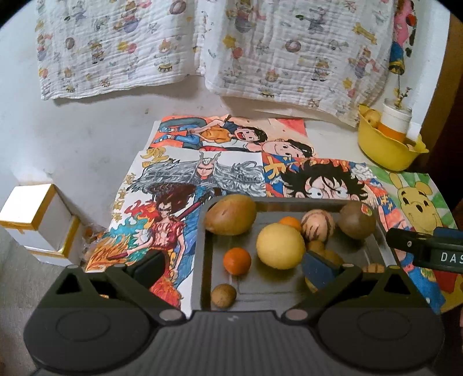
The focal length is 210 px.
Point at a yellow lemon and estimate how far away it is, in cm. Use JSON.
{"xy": [280, 246], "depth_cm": 24.4}
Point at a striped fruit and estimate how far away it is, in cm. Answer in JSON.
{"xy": [317, 225], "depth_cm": 27.4}
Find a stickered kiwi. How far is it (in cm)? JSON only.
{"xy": [356, 220], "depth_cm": 28.1}
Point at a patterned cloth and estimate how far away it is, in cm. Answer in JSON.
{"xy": [202, 43], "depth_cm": 37.0}
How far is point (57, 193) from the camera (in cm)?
71.9
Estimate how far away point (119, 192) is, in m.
0.322
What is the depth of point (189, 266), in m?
0.265
